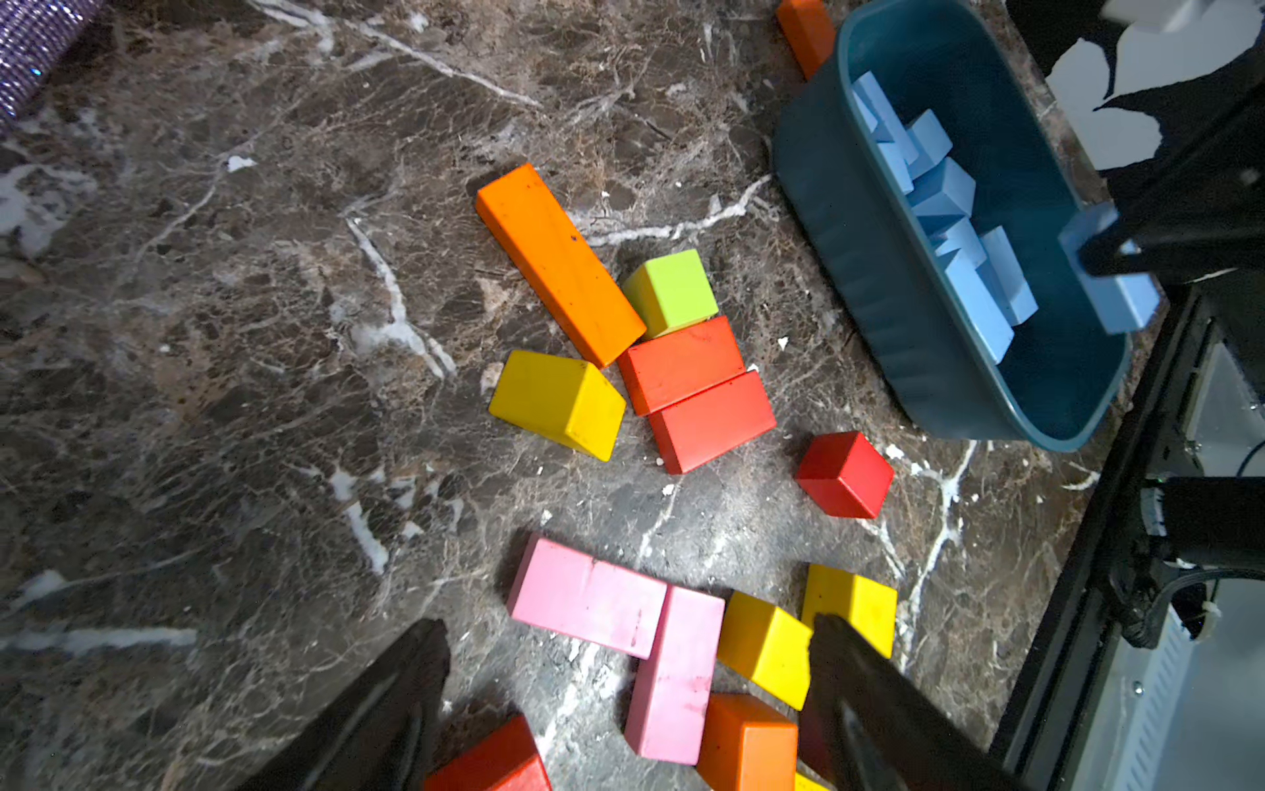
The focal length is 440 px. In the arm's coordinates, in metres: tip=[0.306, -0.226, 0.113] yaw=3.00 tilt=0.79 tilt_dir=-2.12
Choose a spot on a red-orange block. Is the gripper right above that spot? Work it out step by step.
Red-orange block: pixel (687, 360)
Going straight down, the gripper lands at: (542, 576)
Offset right in the image ≈ 0.066 m
Offset up in the image ≈ 0.086 m
Image right, in the arm's axes = (cos(yaw), sin(yaw)) = (cos(3.00), sin(3.00)) = (-0.990, 0.141)
Image up, in the arm's axes = (-sin(yaw), cos(yaw)) = (-0.141, -0.990)
Move = offset right × image right + offset up × image up = 0.066 × (-0.990, 0.141) + 0.086 × (-0.141, -0.990) = (-0.077, -0.076) m
Target = tip + move = (0.306, -0.226) + (-0.077, -0.076) = (0.229, -0.302) m
Distance to move = √((-0.077)² + (-0.076)²) = 0.108 m
Lined up (within 0.02 m)? 0.108 ≥ 0.02, so no
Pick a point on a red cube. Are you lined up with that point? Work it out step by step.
Red cube: pixel (845, 476)
Going straight down, the gripper lands at: (542, 576)
Offset right in the image ≈ 0.143 m
Offset up in the image ≈ 0.037 m
Image right, in the arm's axes = (cos(yaw), sin(yaw)) = (cos(3.00), sin(3.00)) = (-0.990, 0.141)
Image up, in the arm's axes = (-sin(yaw), cos(yaw)) = (-0.141, -0.990)
Move = offset right × image right + offset up × image up = 0.143 × (-0.990, 0.141) + 0.037 × (-0.141, -0.990) = (-0.147, -0.016) m
Target = tip + move = (0.306, -0.226) + (-0.147, -0.016) = (0.159, -0.242) m
Distance to move = √((-0.147)² + (-0.016)²) = 0.148 m
Lined up (within 0.02 m)? 0.148 ≥ 0.02, so no
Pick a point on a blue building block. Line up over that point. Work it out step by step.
Blue building block: pixel (1003, 278)
Going straight down, the gripper lands at: (542, 576)
Offset right in the image ≈ 0.280 m
Offset up in the image ≈ 0.152 m
Image right, in the arm's axes = (cos(yaw), sin(yaw)) = (cos(3.00), sin(3.00)) = (-0.990, 0.141)
Image up, in the arm's axes = (-sin(yaw), cos(yaw)) = (-0.141, -0.990)
Move = offset right × image right + offset up × image up = 0.280 × (-0.990, 0.141) + 0.152 × (-0.141, -0.990) = (-0.299, -0.111) m
Target = tip + move = (0.306, -0.226) + (-0.299, -0.111) = (0.007, -0.337) m
Distance to move = √((-0.299)² + (-0.111)²) = 0.319 m
Lined up before the move (within 0.02 m)? 0.319 ≥ 0.02, so no
